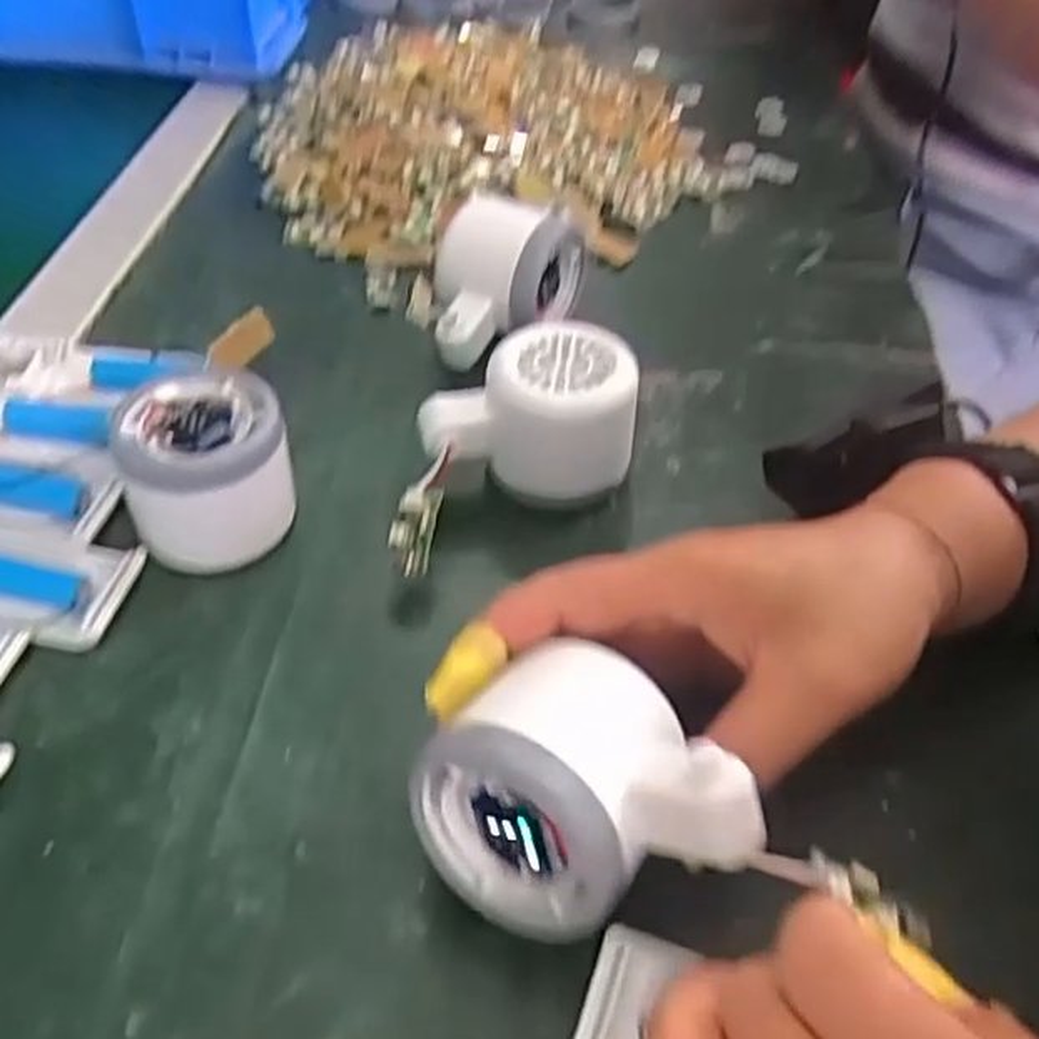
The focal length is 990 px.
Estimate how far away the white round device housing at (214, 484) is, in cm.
36.6
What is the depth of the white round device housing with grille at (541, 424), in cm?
39.2
